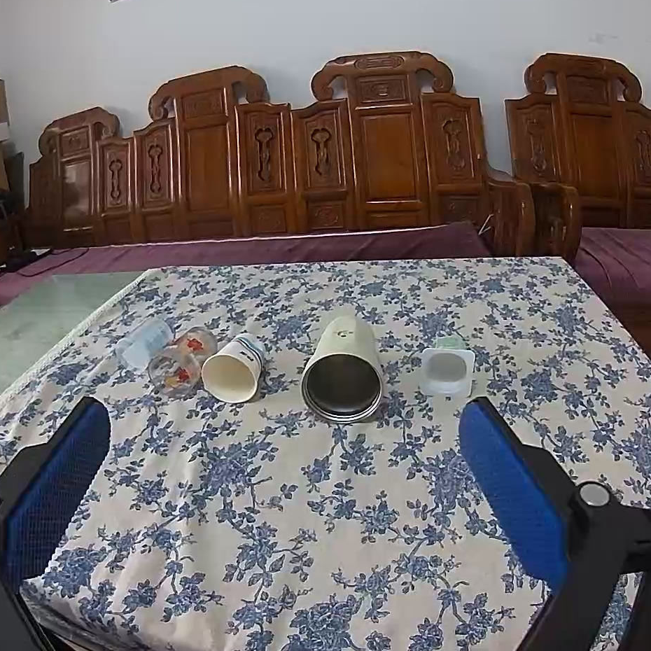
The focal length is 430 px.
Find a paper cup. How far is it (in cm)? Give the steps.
Pixel: (230, 374)
Edges: (220, 350), (255, 393)
Apparent size = √((255 − 220)² + (393 − 350)²) = 55 px
True size ≈ 7.0 cm
Distance = focal length × true size ÷ apparent size = 430 × 7.0 ÷ 55 = 54.7 cm
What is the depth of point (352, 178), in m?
1.53
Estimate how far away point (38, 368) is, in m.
0.66
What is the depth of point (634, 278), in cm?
83.4
